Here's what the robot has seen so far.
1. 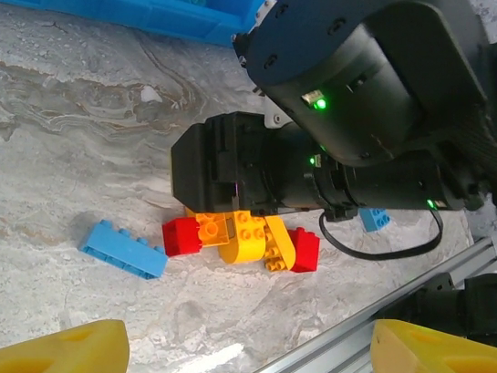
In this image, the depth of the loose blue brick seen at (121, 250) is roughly 10.9 in.
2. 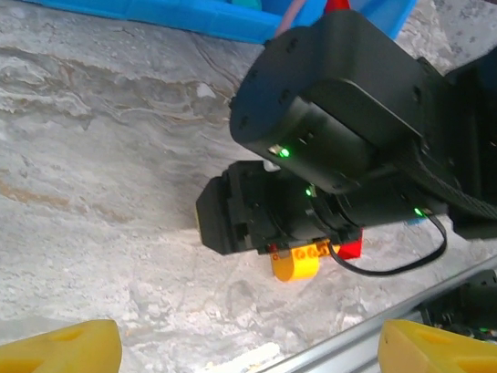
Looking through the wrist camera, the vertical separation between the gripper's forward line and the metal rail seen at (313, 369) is 9.5 in down.
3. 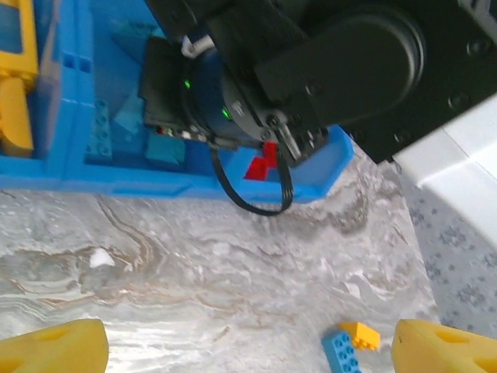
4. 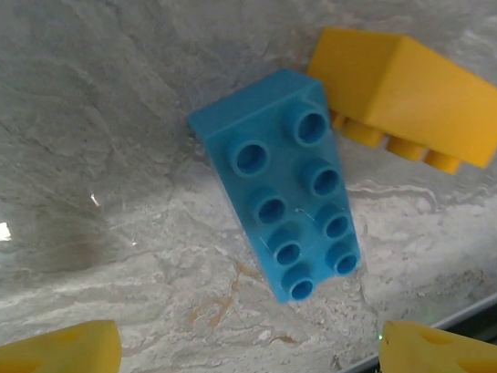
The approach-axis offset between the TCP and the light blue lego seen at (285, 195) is 0.7 in.
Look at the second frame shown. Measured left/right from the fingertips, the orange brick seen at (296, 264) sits 1.8 in to the right.
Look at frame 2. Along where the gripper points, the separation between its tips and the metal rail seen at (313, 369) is 7.6 in.
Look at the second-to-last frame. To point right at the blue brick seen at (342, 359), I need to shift 4.7 in to the right and 11.6 in down.
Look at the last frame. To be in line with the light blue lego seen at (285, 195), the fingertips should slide 0.4 in to the right.
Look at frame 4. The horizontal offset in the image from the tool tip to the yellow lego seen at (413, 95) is 1.4 in to the right.
